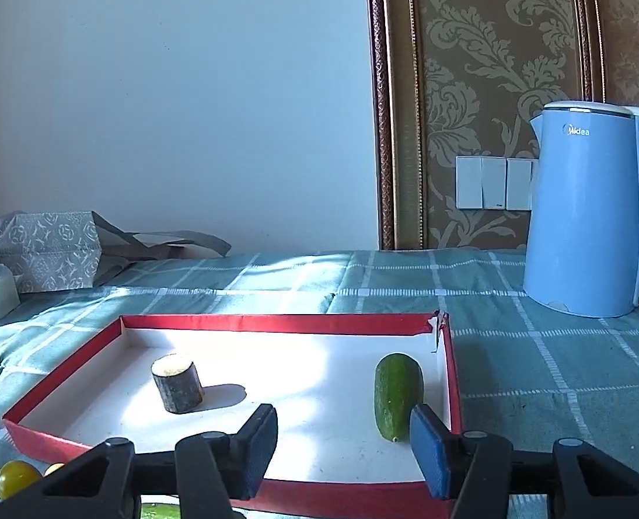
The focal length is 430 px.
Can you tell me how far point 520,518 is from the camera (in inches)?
6.90

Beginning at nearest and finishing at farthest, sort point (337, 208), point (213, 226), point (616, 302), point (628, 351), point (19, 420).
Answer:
point (19, 420) < point (628, 351) < point (616, 302) < point (337, 208) < point (213, 226)

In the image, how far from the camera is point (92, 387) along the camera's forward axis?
0.338 m

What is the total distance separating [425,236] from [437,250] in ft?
0.246

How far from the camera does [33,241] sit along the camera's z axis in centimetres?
59.7

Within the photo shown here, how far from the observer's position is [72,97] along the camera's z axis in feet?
2.753

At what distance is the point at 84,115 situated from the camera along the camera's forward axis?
0.847 meters

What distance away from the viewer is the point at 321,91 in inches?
29.32

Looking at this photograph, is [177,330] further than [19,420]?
Yes

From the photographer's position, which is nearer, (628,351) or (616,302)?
(628,351)

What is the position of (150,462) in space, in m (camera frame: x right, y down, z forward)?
(-0.037, 0.042, 0.081)

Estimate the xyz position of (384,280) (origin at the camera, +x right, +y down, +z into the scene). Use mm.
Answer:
(82, 26, 547)

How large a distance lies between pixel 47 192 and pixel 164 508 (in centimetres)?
98.2

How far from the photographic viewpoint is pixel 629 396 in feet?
0.850

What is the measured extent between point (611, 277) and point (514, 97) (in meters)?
0.383

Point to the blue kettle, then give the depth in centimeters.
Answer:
[590, 219], 39.1 centimeters

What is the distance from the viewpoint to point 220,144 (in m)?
0.810

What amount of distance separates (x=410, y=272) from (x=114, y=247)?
0.454 metres
